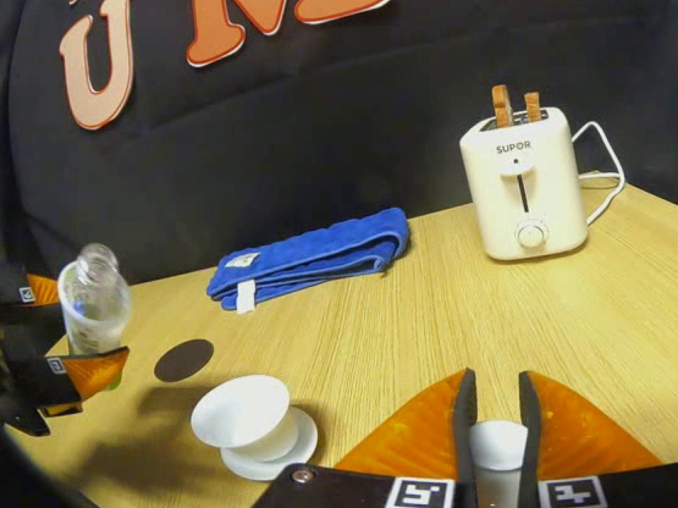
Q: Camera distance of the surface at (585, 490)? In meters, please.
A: 0.059 m.
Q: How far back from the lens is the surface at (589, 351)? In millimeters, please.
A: 234 mm.
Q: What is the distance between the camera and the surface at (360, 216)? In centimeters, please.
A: 70.1 cm.
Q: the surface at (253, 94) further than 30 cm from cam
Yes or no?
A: Yes.
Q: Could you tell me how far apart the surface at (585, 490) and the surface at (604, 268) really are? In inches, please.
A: 13.3 in.
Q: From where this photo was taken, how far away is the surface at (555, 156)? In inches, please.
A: 13.1 in.
